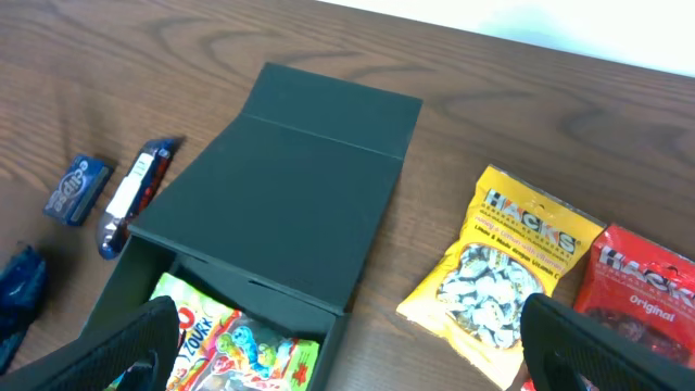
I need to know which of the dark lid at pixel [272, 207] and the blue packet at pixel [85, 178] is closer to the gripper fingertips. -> the dark lid
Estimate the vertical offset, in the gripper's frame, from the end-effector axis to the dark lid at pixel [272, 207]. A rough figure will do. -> down 3 inches
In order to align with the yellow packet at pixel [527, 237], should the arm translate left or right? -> right
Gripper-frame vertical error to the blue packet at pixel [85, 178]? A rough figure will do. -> down 3 inches
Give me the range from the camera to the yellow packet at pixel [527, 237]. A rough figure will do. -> 12 inches
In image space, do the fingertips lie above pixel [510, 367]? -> yes
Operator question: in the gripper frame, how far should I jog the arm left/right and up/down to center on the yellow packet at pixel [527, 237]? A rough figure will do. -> right 6 inches / down 4 inches
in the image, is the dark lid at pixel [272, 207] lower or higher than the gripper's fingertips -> higher
